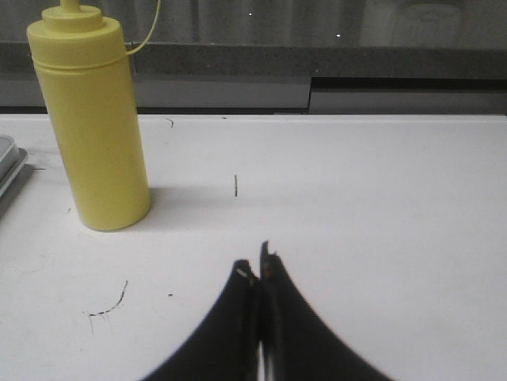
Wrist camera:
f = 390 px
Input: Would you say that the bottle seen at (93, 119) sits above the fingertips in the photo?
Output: Yes
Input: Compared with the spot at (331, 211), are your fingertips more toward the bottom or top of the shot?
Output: Bottom
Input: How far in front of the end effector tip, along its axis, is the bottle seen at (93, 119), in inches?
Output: 7.0in
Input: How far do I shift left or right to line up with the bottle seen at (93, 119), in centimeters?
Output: Left 11.6cm
